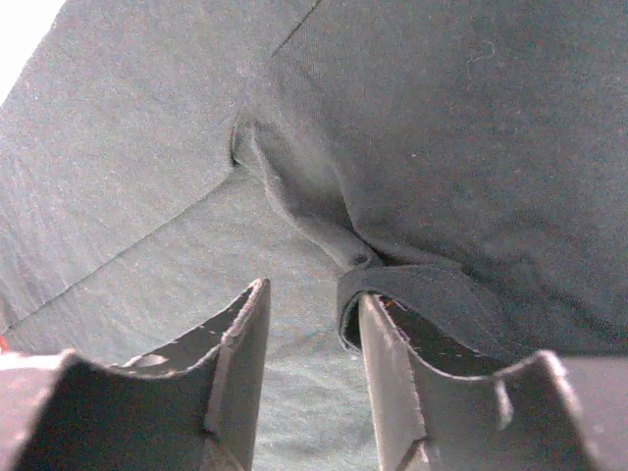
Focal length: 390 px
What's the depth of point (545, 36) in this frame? ~112 mm.
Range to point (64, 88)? ~217 mm.
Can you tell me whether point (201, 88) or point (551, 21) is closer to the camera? Point (551, 21).
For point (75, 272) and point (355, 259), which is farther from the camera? Point (75, 272).
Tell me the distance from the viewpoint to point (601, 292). ~130 mm.
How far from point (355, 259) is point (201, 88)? ~103 mm.
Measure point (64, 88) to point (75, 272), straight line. ~139 mm.
